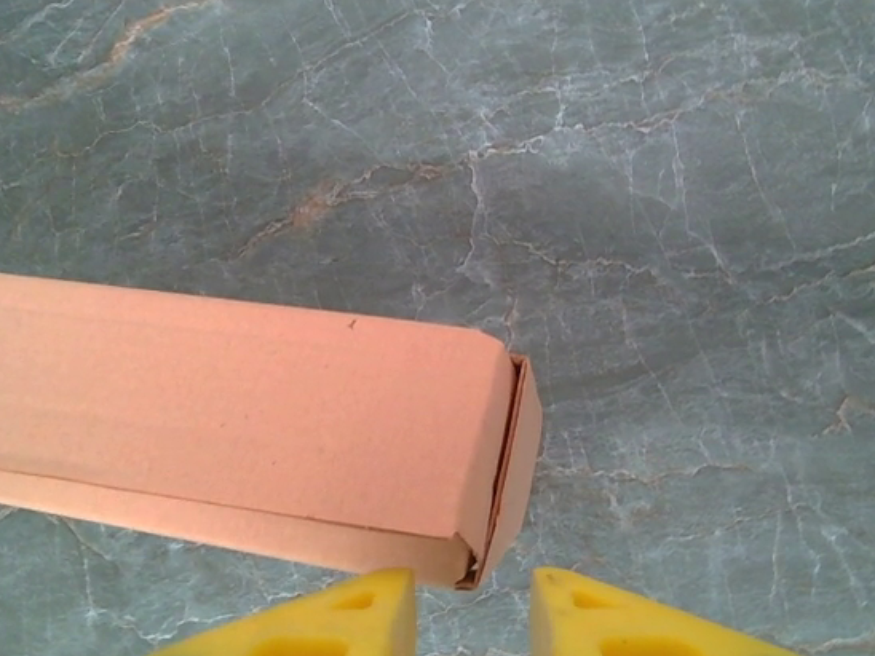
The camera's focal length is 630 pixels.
How would the gripper need to translate, in its own coordinates, for its tips to touch the box at pixel (211, 399)? [mm]
left 45 mm, up 20 mm, forward 25 mm

